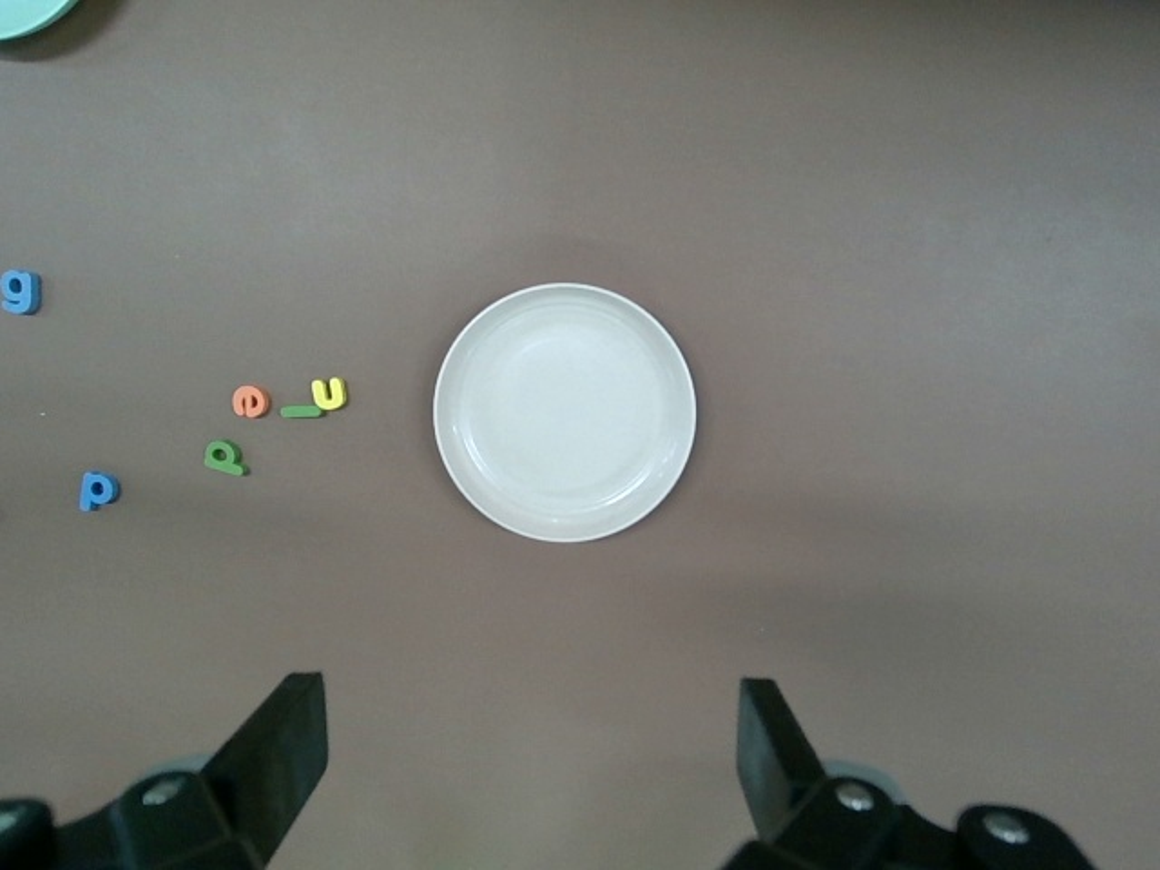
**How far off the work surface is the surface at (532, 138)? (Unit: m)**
Its height is 0.000 m.

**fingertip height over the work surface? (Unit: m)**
The tips are 0.401 m up.

